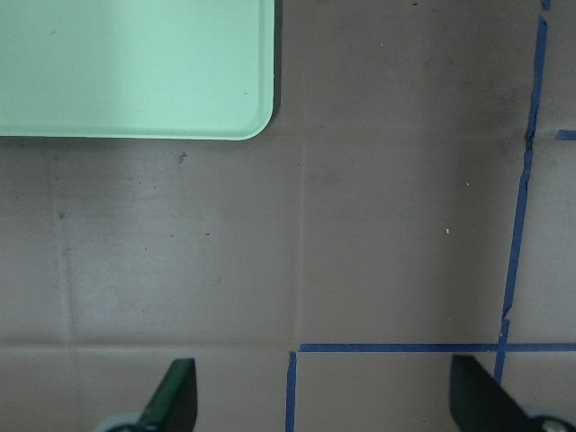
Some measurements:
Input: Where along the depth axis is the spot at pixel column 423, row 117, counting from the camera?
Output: 42.2 cm.
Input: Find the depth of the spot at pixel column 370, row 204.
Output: 43.7 cm.
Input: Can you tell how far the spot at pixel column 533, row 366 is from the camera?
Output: 47.9 cm.
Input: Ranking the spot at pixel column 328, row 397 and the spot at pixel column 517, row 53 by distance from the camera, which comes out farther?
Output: The spot at pixel column 328, row 397.
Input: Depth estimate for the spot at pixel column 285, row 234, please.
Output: 44.0 cm.
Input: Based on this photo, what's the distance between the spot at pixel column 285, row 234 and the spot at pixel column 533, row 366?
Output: 32.5 cm.
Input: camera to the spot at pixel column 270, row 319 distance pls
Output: 45.7 cm.
